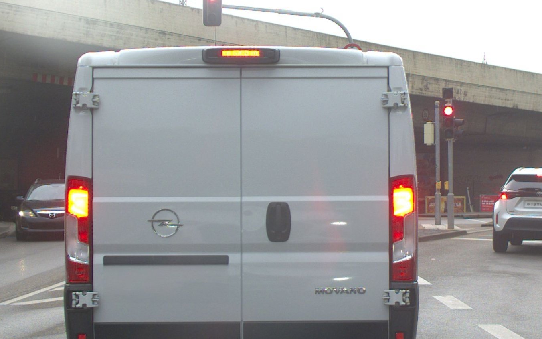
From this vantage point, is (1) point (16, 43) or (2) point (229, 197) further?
(1) point (16, 43)

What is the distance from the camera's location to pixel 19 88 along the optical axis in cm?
4536

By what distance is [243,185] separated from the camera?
7.76 metres

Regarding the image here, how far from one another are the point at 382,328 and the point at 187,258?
115 cm

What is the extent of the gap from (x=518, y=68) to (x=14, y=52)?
26072 mm

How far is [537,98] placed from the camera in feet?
202

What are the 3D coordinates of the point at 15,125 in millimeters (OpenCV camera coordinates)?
(-11829, -2015, 63810)

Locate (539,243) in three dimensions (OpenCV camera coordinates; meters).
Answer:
(5.37, 1.47, 27.35)

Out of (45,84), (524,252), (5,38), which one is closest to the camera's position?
(524,252)

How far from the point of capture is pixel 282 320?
7.76m

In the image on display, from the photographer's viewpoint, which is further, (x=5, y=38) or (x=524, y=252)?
(x=5, y=38)

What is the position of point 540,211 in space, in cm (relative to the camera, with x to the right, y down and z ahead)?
(481, 74, 2436)

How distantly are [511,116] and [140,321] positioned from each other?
5841cm

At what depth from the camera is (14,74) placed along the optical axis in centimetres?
4248

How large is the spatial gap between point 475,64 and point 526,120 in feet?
30.6

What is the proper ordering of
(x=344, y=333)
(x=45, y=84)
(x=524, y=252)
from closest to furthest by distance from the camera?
(x=344, y=333) < (x=524, y=252) < (x=45, y=84)

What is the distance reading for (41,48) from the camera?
140ft

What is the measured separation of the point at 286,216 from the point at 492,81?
170 ft

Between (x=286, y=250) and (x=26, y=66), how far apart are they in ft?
118

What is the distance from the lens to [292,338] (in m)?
7.70

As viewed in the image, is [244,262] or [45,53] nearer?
[244,262]

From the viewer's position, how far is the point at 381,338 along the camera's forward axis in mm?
7641

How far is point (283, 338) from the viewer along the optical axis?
7.70 m
